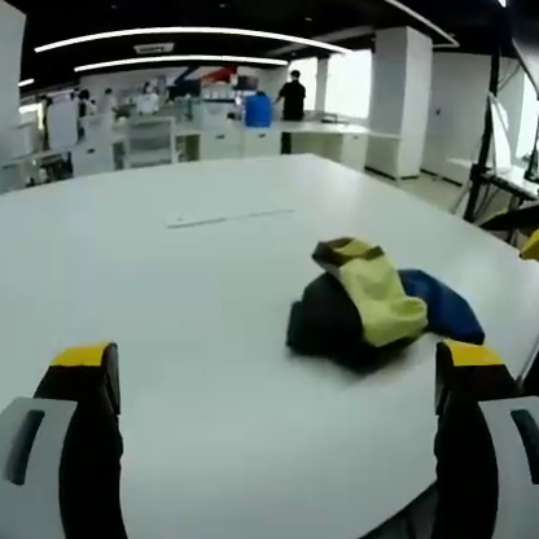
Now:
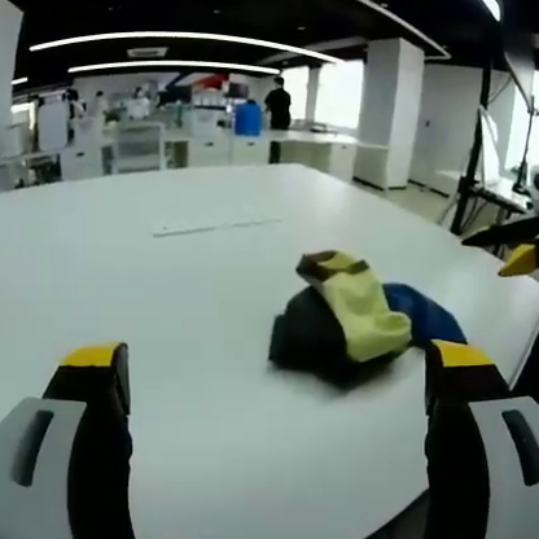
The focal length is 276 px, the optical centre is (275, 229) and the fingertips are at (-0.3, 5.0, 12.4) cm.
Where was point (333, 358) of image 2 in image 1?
[350, 343]
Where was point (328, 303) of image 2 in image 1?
[345, 288]
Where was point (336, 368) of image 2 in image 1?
[352, 353]
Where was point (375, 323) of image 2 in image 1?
[391, 308]
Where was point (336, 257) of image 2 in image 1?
[351, 243]
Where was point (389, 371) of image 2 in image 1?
[404, 356]
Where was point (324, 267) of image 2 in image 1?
[340, 253]
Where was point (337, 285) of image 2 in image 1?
[353, 271]
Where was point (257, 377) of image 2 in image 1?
[272, 364]
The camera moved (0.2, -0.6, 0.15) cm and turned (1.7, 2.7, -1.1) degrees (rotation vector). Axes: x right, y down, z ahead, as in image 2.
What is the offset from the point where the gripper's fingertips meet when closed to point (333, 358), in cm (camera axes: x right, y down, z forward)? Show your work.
In image 1: (350, 343)
Lens distortion: too large to triangulate
Depth by eye ~ 26.5 cm
Right of the camera ~ 6.1 cm
Down from the camera ~ 13.6 cm
Offset = (right, down, depth) - fingertips = (6.1, 13.6, 26.5) - (-0.3, 5.0, 12.4) = (6.4, 8.6, 14.1) cm
Between the fingers? no
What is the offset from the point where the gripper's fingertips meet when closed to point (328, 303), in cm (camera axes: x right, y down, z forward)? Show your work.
In image 1: (345, 288)
Lens distortion: small
Without the rotation = (345, 288) rotated by (-1.7, -2.7, 1.1) degrees = (331, 297)
Disparity in y = 297 - 303 = -6 px, too small to triangulate
Depth by eye ~ 30.4 cm
Right of the camera ~ 6.1 cm
Down from the camera ~ 8.4 cm
Offset = (right, down, depth) - fingertips = (6.1, 8.4, 30.4) - (-0.3, 5.0, 12.4) = (6.4, 3.4, 18.0) cm
Between the fingers? no
